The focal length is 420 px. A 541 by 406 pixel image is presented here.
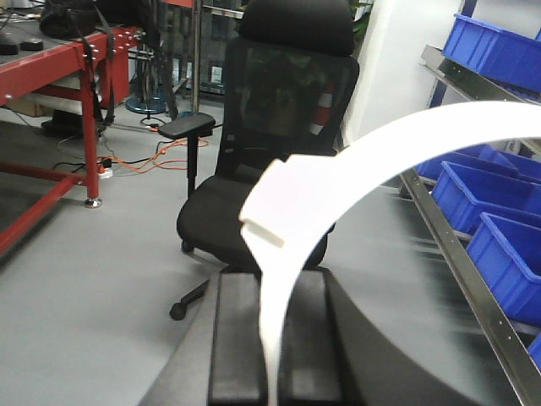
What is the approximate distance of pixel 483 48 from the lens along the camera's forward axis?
5.199 ft

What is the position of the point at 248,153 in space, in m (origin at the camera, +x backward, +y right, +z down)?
(-1.657, -0.088, -0.146)

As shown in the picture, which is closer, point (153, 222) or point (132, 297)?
point (132, 297)

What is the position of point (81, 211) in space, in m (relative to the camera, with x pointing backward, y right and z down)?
(-2.020, -0.905, 0.100)

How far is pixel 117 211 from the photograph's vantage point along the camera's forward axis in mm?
2050

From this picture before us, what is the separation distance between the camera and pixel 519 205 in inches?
74.65

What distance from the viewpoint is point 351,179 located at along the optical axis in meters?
0.094

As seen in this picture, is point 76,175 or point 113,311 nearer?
point 113,311

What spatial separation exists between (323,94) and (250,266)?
27.33 inches

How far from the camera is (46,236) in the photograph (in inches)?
71.98

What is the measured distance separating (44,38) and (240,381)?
6.271ft

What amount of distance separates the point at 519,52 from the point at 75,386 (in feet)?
6.134

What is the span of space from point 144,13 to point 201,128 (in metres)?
1.077

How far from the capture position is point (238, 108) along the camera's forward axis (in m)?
1.596

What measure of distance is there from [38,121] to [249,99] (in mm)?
1913

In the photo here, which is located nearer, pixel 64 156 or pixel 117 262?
pixel 117 262

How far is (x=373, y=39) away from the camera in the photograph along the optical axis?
8.034ft

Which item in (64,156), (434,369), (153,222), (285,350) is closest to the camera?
(285,350)

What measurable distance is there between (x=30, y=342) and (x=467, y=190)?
5.348 ft

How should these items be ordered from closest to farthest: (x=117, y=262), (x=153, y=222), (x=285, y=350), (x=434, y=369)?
(x=285, y=350), (x=434, y=369), (x=117, y=262), (x=153, y=222)

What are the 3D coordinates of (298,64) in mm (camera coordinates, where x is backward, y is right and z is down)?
(-1520, 104, -456)

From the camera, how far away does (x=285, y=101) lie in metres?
1.564

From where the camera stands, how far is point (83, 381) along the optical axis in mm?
1278
